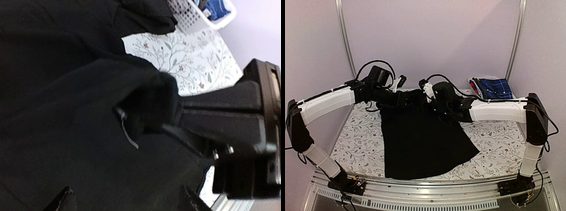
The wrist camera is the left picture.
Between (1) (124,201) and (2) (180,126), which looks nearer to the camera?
(2) (180,126)

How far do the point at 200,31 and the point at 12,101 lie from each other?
556 mm

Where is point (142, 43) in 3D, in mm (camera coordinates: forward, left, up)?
(429, -6, 142)

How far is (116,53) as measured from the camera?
37.2cm

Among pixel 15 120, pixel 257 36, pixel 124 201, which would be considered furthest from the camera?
pixel 257 36

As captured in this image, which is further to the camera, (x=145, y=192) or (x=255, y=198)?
(x=145, y=192)

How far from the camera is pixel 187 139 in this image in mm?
138

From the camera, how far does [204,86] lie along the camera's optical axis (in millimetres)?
496

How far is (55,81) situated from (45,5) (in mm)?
172

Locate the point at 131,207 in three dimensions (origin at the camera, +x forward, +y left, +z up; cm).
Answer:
(30.3, 1.4, -17.7)

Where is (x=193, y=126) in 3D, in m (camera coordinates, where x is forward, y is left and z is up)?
(0.114, -0.032, -0.013)

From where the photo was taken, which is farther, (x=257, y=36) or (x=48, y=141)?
(x=257, y=36)

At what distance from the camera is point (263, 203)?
0.515 metres

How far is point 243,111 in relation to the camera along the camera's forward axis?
0.112 m

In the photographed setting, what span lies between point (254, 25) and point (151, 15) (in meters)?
0.421

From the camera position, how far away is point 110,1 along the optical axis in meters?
0.397

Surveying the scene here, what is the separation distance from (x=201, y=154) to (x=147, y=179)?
21.9 cm

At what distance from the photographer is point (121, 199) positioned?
300 mm

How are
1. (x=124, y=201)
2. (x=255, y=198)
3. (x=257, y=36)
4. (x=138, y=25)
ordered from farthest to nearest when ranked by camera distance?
(x=257, y=36) > (x=138, y=25) > (x=124, y=201) > (x=255, y=198)

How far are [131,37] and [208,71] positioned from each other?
9.67 inches

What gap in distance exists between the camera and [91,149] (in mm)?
300

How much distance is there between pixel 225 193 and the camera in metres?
0.129

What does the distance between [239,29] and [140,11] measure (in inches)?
16.92
